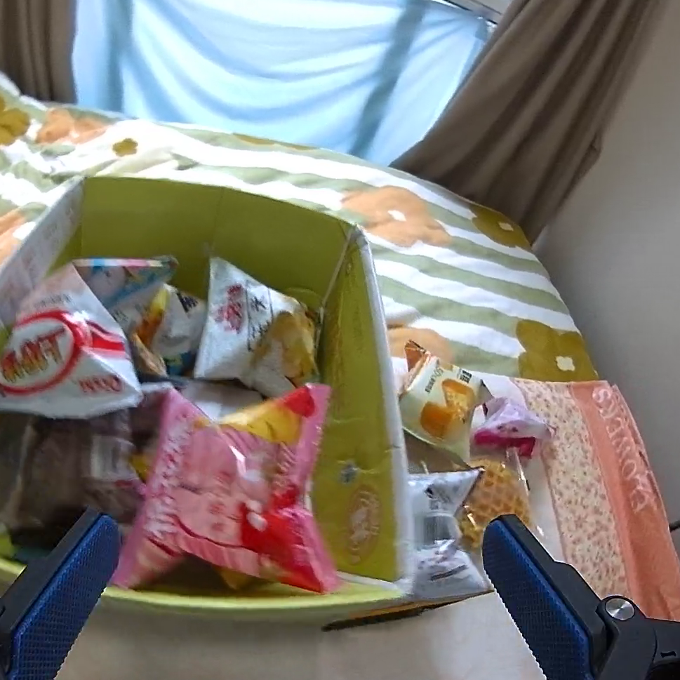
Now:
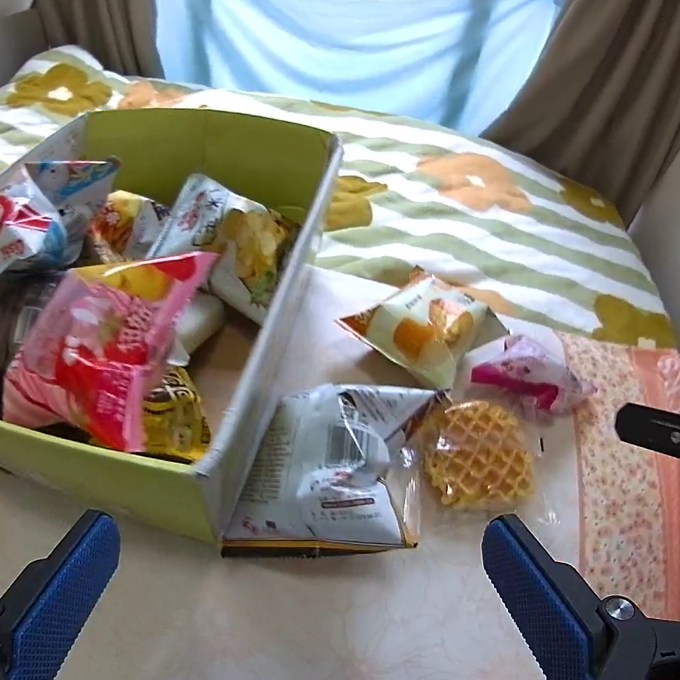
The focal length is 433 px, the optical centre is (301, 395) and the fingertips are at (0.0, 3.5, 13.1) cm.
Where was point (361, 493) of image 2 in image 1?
[457, 563]
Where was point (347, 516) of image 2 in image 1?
[450, 581]
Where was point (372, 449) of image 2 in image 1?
[453, 528]
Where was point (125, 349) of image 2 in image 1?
[280, 494]
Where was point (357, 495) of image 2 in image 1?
[455, 565]
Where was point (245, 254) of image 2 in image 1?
[293, 355]
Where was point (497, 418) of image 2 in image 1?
[498, 472]
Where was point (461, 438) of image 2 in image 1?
[479, 494]
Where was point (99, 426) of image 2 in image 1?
[302, 577]
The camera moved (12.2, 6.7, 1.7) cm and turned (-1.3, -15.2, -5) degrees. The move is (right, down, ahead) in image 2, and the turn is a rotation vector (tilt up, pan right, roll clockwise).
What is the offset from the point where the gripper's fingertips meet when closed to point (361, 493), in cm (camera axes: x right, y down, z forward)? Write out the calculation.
In image 1: (457, 563)
Lens distortion: too large to triangulate
Depth ≈ 20.5 cm
Right of the camera ≈ 2.9 cm
Down from the camera ≈ 4.8 cm
From the fingertips = (right, down, depth) − fingertips = (2.9, 4.8, 20.5) − (0.0, 3.5, 13.1) = (2.9, 1.3, 7.4) cm
Would the fingertips close on that exact spot? no
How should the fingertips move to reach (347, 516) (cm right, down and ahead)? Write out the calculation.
In image 1: (450, 581)
Lens distortion: too large to triangulate
Depth ≈ 20.6 cm
Right of the camera ≈ 2.3 cm
Down from the camera ≈ 5.9 cm
From the fingertips = (right, down, depth) − fingertips = (2.3, 5.9, 20.6) − (0.0, 3.5, 13.1) = (2.3, 2.4, 7.5) cm
Would the fingertips close on that exact spot? no
